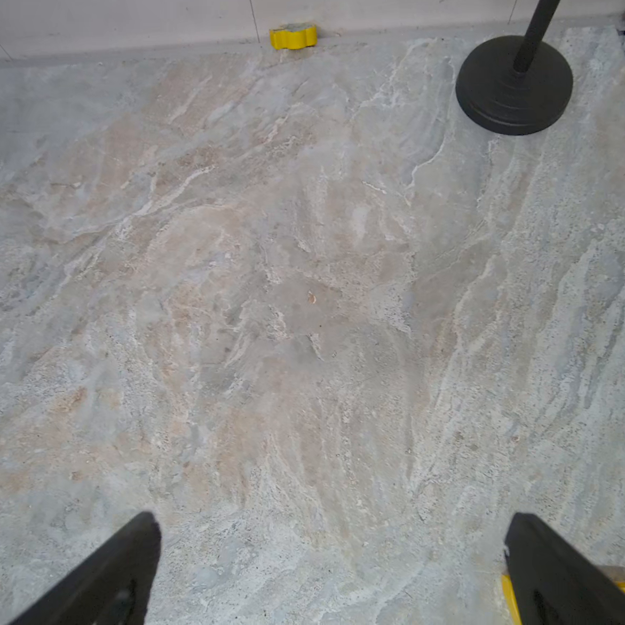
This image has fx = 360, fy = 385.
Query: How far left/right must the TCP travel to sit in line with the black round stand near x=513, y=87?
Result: Roughly 18.4 centimetres to the right.
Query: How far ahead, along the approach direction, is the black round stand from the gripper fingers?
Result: 37.7 centimetres along the approach axis.
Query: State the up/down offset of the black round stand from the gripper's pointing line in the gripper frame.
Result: Estimate: 12.4 centimetres up.
